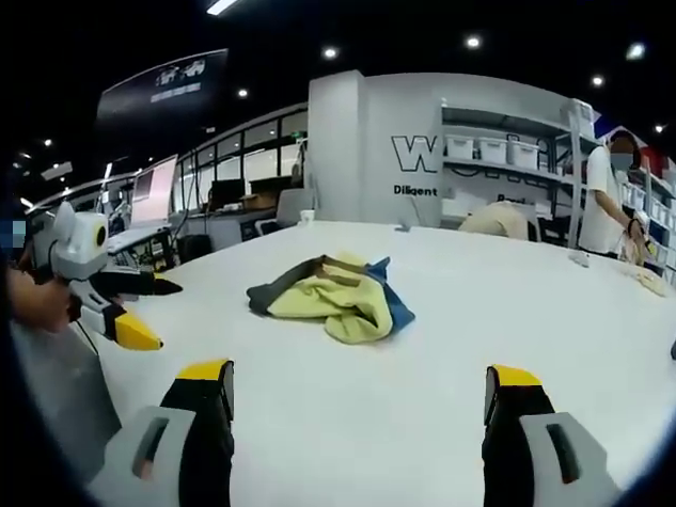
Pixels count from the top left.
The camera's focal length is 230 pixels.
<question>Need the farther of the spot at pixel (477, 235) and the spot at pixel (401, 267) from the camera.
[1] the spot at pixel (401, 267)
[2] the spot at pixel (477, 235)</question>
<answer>2</answer>
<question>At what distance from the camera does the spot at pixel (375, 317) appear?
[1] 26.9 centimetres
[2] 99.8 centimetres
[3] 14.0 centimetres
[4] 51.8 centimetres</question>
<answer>1</answer>
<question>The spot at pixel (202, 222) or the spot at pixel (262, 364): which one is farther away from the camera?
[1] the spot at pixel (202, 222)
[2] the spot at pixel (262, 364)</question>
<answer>1</answer>
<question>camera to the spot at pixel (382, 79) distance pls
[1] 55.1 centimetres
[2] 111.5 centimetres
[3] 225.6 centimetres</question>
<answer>3</answer>
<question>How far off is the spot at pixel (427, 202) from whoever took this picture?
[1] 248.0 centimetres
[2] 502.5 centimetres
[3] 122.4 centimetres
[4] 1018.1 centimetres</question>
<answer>1</answer>
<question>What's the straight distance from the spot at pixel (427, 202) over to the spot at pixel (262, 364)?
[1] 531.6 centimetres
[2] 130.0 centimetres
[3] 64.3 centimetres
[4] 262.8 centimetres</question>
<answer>4</answer>
